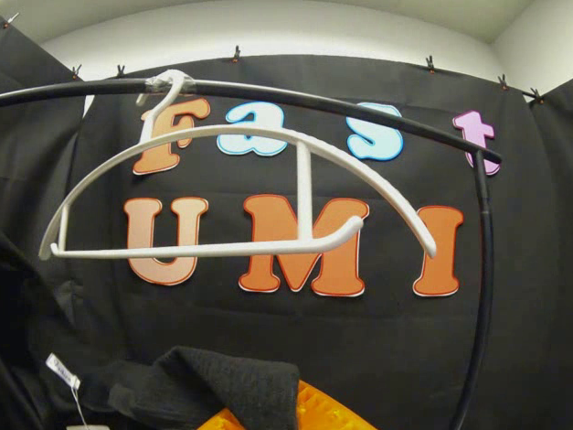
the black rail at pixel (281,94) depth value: 271 millimetres
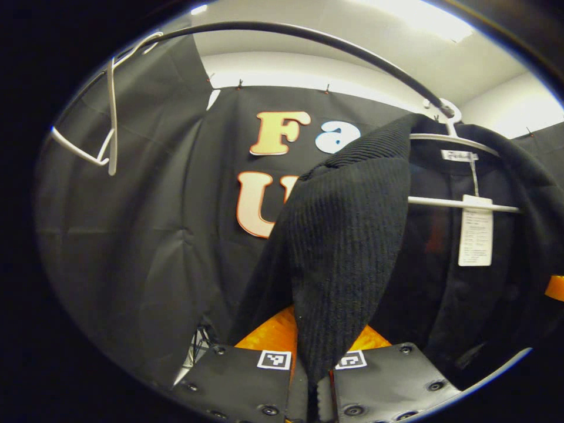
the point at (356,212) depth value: 92 millimetres
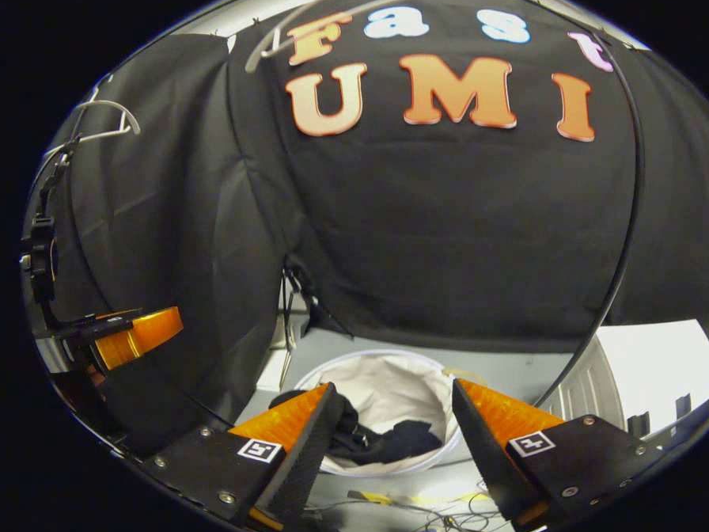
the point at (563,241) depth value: 693 millimetres
